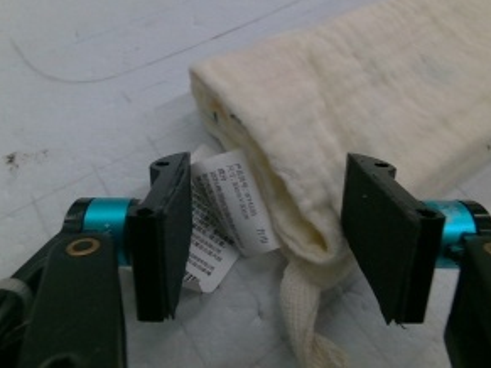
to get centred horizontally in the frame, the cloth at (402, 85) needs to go left.
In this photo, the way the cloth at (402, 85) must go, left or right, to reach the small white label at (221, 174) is left.
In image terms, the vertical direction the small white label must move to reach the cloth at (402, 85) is up.
